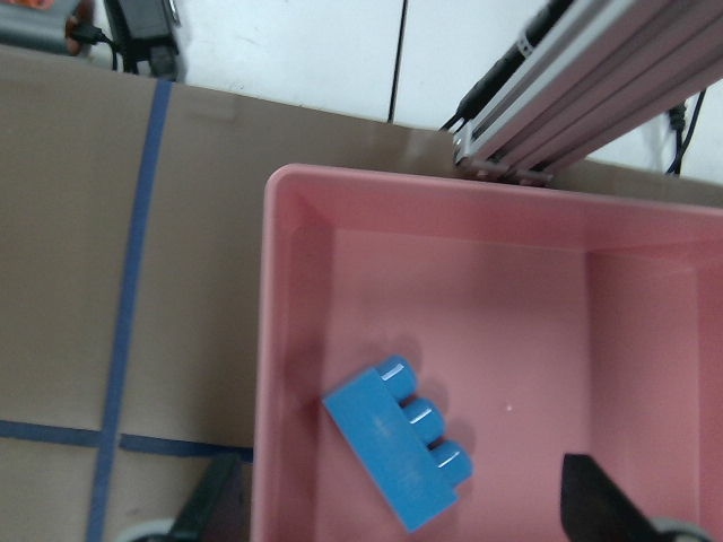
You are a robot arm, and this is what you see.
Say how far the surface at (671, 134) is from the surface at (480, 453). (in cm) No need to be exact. 36 cm
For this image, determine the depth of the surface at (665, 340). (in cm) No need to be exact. 38 cm
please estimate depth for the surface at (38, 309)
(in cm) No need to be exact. 33 cm
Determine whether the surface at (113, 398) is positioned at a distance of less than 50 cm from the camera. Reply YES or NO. YES
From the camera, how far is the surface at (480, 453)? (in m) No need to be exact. 0.35 m
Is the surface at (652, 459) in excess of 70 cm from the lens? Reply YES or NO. NO
